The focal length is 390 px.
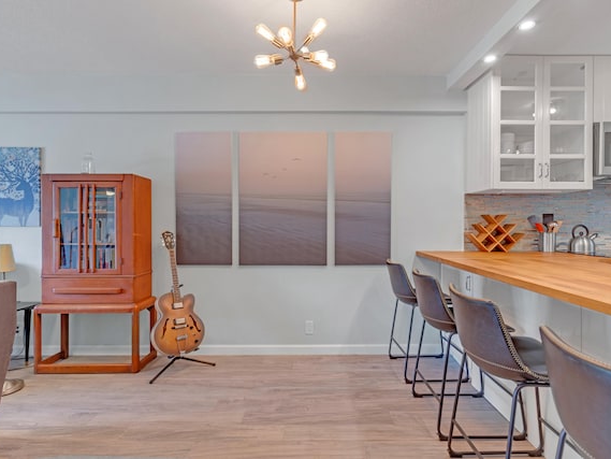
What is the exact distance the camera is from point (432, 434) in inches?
82.9

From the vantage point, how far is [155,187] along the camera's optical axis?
3400mm

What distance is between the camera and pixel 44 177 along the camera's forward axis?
2.99m

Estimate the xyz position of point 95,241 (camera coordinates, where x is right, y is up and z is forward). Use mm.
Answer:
(-1617, -91, 3017)

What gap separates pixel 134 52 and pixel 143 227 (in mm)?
1320

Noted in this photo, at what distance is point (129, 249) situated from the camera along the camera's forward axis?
299 centimetres

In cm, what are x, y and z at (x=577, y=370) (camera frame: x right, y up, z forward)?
(58, -30, 82)

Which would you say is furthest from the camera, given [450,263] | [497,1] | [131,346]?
[131,346]

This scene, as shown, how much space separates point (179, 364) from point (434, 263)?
2306 mm

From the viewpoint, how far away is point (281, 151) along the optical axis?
338 cm

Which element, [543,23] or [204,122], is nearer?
[543,23]

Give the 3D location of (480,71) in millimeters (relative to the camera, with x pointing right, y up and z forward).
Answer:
(1325, 1194, 2914)

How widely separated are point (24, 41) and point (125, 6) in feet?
3.32

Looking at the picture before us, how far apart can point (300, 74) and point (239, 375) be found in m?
2.16

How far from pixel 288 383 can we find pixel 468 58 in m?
2.73

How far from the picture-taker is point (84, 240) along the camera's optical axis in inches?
118

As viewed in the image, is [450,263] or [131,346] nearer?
[450,263]

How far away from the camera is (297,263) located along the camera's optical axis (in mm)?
3402

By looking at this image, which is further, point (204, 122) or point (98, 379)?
point (204, 122)

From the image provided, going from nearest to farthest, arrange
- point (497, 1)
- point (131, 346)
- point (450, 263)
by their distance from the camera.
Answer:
point (497, 1) → point (450, 263) → point (131, 346)

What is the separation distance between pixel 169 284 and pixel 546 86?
3430mm

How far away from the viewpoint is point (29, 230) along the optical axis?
340cm

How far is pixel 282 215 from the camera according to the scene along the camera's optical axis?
11.1ft
